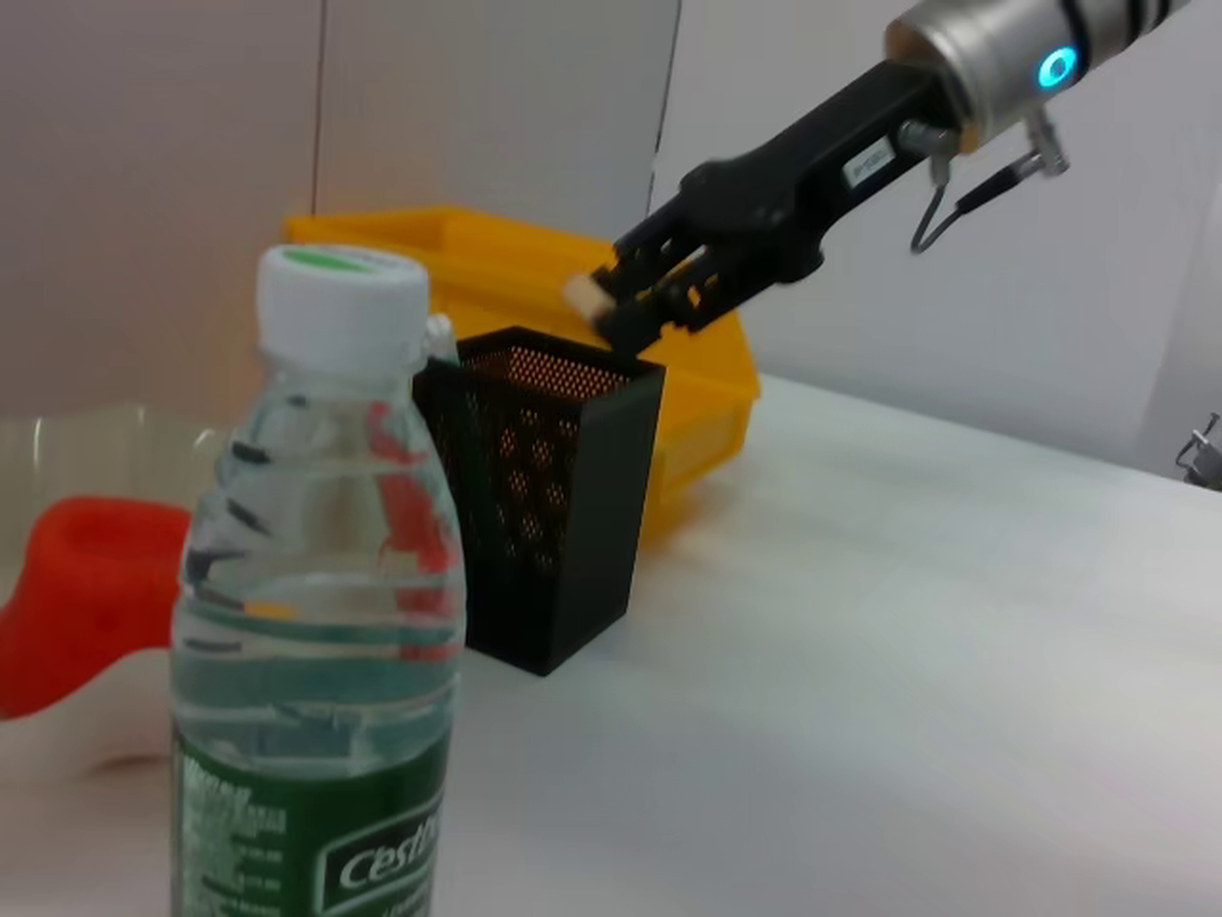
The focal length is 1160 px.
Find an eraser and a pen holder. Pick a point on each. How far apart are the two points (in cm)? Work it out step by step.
Eraser: pixel (587, 297), depth ≈ 46.5 cm
Pen holder: pixel (545, 501), depth ≈ 41.5 cm
Gap in the image plane ≈ 8.2 cm
Depth gap = 46.5 − 41.5 = 5.0 cm
Total distance = √(gap in the image plane² + depth gap²) = √(8.2² + 5.0²) = 9.6 cm
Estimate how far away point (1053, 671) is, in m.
0.500
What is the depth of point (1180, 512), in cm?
72.9
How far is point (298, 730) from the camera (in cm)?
22.9
